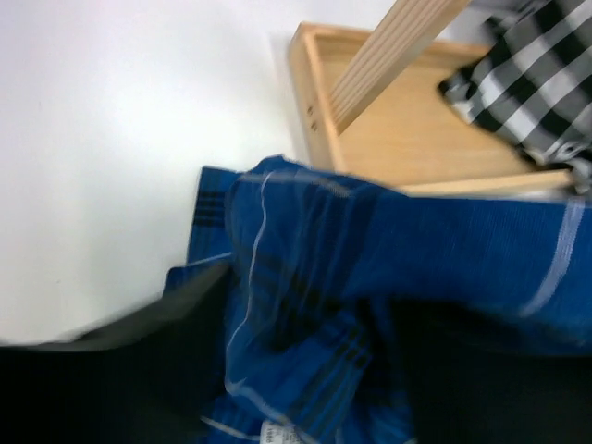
how far away is the surface at (102, 339) from the camera in this shot
I need it in cm.
7.1cm.
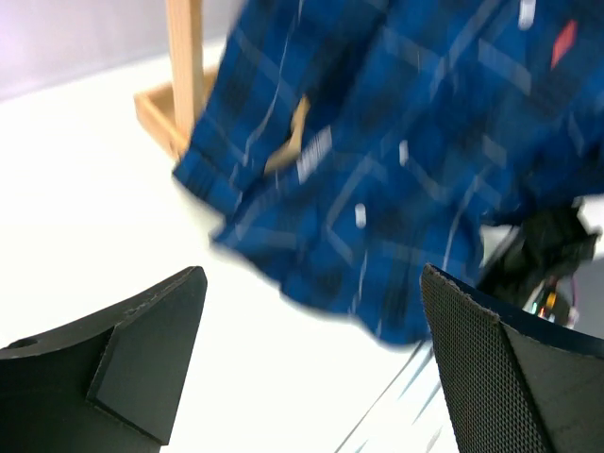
how far away is the surface at (437, 377) from the camera in this shot
I need it in cm.
47.7cm.
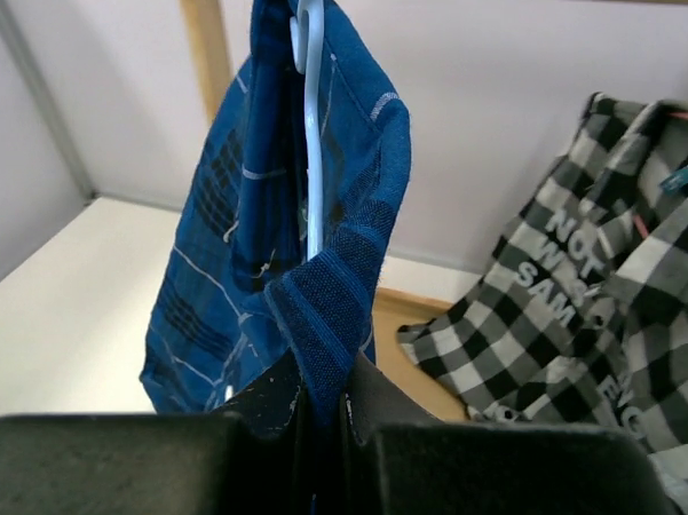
how far away is the surface at (420, 60) from the camera in this shot
I need it in cm.
69.5cm.
